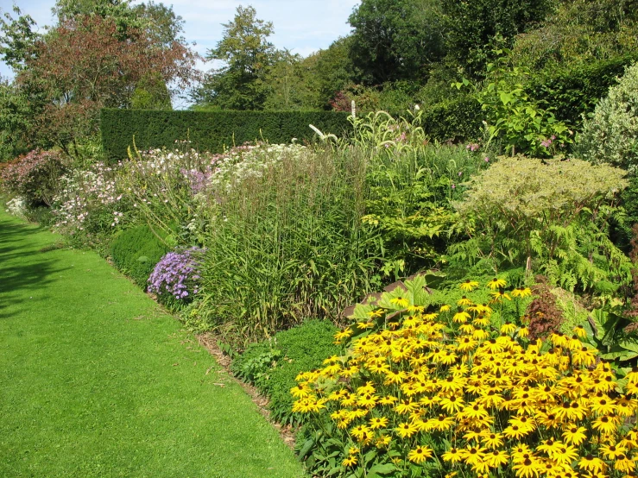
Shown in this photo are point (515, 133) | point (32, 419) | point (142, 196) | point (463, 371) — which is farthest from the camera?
point (142, 196)

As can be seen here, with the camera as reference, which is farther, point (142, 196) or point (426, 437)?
point (142, 196)

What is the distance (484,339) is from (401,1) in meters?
32.1

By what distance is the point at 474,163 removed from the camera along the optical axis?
5867 mm

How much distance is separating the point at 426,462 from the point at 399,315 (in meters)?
1.29

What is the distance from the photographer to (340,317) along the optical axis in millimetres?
4922

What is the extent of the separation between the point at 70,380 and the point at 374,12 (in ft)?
102

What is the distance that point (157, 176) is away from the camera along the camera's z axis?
330 inches

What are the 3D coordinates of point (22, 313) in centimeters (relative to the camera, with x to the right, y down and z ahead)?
(-354, 89, 640)

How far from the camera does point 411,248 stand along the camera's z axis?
5.09 metres

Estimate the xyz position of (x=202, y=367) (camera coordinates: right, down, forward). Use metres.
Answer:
(-1.04, 1.14, 4.77)

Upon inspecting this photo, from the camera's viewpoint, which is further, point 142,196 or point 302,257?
point 142,196

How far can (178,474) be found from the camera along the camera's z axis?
326cm

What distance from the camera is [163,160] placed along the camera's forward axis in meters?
9.02

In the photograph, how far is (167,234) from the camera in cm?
736

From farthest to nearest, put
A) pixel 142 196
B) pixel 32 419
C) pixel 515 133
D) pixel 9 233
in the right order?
pixel 9 233 > pixel 142 196 > pixel 515 133 > pixel 32 419

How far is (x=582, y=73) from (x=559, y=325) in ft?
17.1

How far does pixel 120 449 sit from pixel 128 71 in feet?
55.7

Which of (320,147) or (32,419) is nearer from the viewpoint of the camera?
(32,419)

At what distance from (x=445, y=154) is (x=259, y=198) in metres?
2.24

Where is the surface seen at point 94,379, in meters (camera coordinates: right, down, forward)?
(-1.91, 1.20, 4.55)

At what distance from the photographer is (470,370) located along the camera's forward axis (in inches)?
110

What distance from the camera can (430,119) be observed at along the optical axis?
33.9 feet
